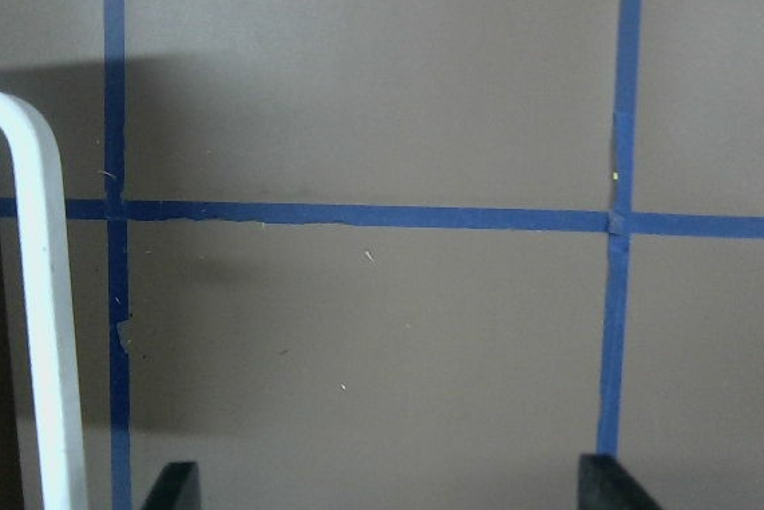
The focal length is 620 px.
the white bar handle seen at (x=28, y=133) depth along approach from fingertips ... 0.01 meters.
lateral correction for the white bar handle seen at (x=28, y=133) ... Left.
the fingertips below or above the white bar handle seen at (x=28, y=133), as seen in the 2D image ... Below.
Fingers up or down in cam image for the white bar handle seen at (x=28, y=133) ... Up.
